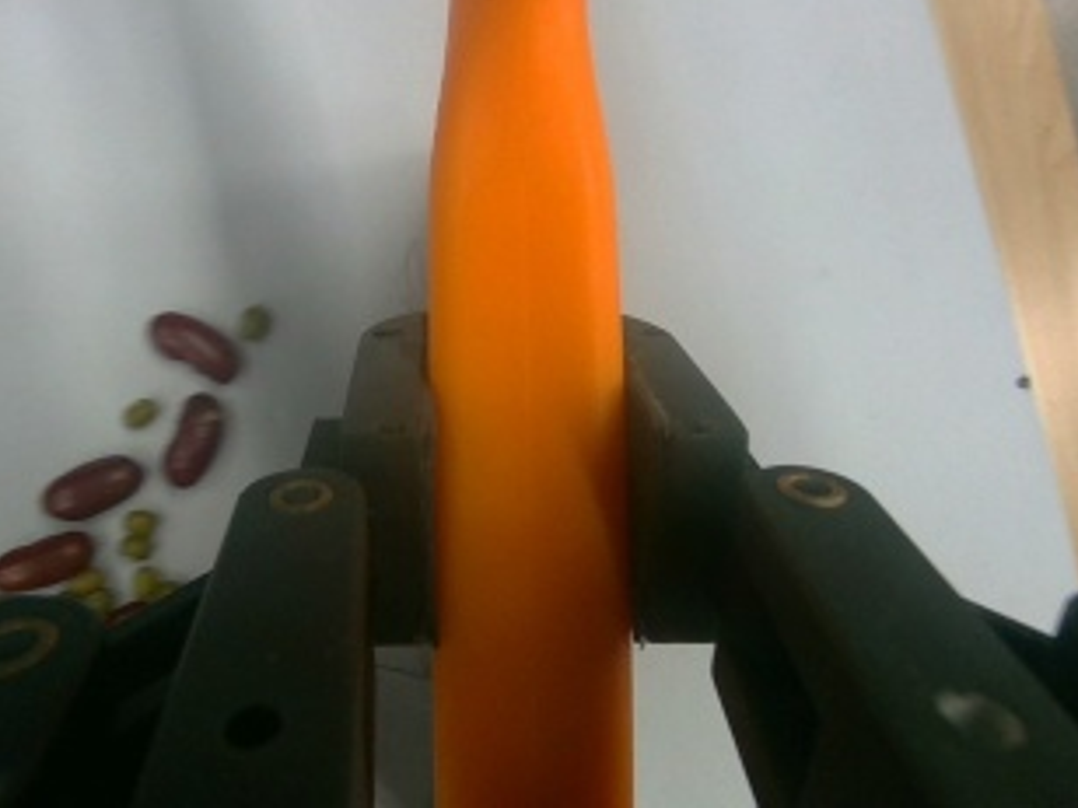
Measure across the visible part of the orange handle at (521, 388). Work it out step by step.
Real span: about 1.7 cm
Edges: (432, 389), (621, 387)
Span in the image = sqrt((621 - 432)^2 + (389 - 387)^2) = 189 px
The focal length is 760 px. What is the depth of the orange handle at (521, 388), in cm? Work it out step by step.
Distance from the camera = focal length * real span / span in the image = 760 * 1.7 / 189 = 6.8 cm
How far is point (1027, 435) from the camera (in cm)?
22.0
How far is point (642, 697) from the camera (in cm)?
15.8
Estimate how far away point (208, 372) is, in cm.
12.8
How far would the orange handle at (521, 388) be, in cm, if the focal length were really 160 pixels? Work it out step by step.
Distance from the camera = focal length * real span / span in the image = 160 * 1.7 / 189 = 1.4 cm
